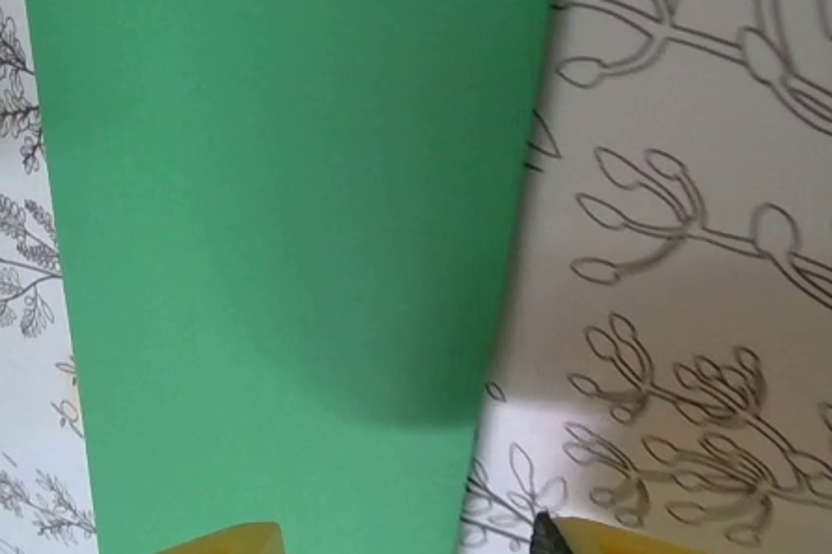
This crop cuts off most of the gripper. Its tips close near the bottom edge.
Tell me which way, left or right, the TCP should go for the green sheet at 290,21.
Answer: left
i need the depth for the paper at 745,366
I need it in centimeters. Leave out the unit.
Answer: 8.1
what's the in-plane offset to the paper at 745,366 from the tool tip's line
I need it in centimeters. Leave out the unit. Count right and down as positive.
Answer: (+3.7, -2.8)
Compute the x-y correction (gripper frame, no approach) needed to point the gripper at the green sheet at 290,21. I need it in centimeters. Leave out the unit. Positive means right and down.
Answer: (-1.6, -6.1)
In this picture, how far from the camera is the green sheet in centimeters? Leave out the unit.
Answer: 9.6
